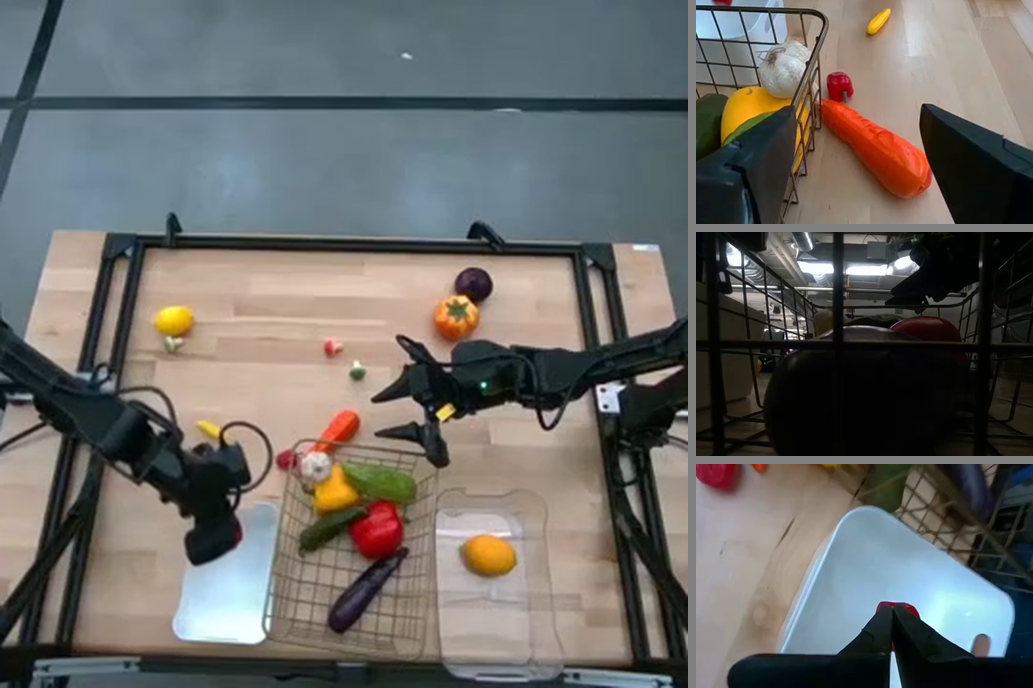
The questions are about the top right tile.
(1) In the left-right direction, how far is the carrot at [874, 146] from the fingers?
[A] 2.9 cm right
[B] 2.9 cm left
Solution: [A] 2.9 cm right
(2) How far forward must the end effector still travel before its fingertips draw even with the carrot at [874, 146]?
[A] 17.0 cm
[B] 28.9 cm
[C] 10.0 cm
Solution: [C] 10.0 cm
